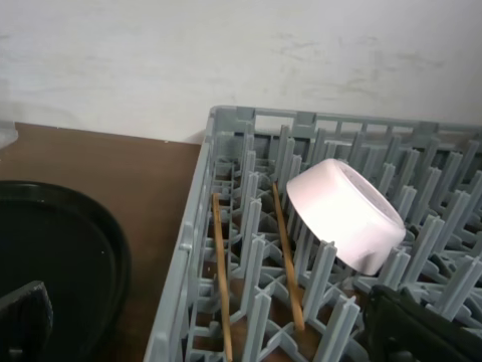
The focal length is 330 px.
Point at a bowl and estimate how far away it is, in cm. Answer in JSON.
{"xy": [346, 210], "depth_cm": 27.8}
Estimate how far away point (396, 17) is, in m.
0.49
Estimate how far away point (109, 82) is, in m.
0.63
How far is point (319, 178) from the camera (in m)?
0.30
